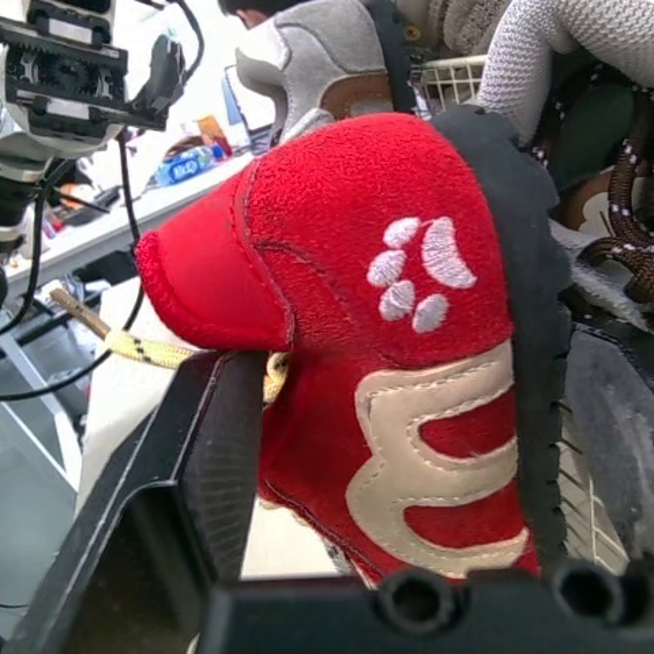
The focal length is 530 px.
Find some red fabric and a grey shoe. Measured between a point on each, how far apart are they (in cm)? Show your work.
Red fabric: at (260, 266), depth ≈ 8.5 cm
Grey shoe: at (315, 57), depth ≈ 20.9 cm
Offset across the image ≈ 9.7 cm
Depth offset = 20.9 − 8.5 = 12.4 cm
Straight-line distance = √(offset across the image² + depth offset²) = √(9.7² + 12.4²) = 15.7 cm
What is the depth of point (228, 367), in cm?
8.4
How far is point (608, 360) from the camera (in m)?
0.083
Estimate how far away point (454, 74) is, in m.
0.227
